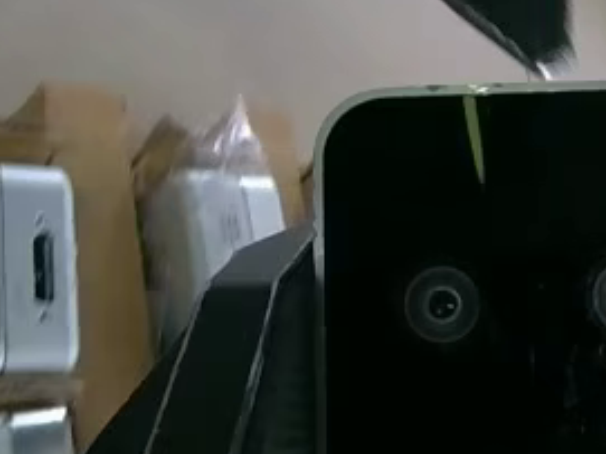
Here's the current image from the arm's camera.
**Question:** Give the 3D distance separating the spot at (285,419) and the spot at (244,193).
(A) 12.2cm
(B) 2.8cm
(C) 5.8cm
**Answer:** A

**Question:** Determine whether the spot at (356,148) or the spot at (180,191) is closer to the camera.
(A) the spot at (180,191)
(B) the spot at (356,148)
**Answer:** B

**Question:** Looking at this photo, what's the depth of the spot at (141,153)?
(A) 28.6cm
(B) 57.5cm
(C) 40.5cm
(D) 20.2cm
**Answer:** D

**Question:** Distance between the spot at (180,191) and the spot at (63,95) please
(A) 5.0cm
(B) 7.8cm
(C) 3.2cm
(D) 12.1cm
**Answer:** C

**Question:** Would you say the spot at (244,193) sits under 8.2cm away from the camera?
(A) Yes
(B) No
**Answer:** B

**Question:** What is the distance between the camera and the spot at (285,419)?
(A) 7.7cm
(B) 2.1cm
(C) 14.6cm
(D) 4.0cm
**Answer:** A

